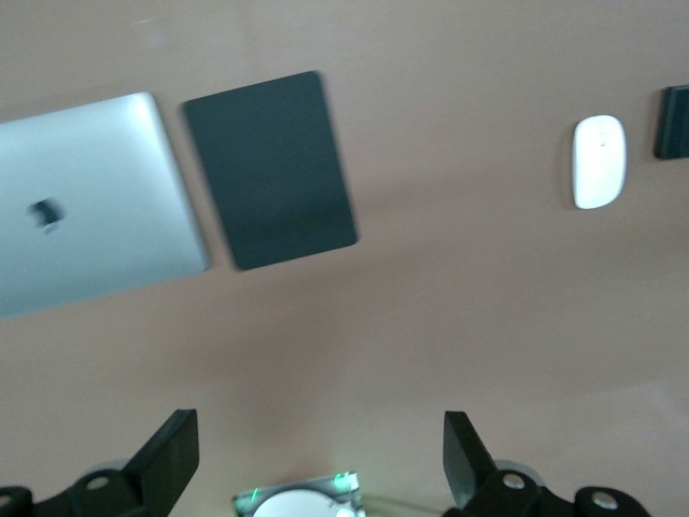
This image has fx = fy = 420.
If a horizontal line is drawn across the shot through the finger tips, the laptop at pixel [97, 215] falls above it.
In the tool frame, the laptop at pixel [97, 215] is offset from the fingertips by 27.9 cm to the left, 8.9 cm up and 32.2 cm forward.
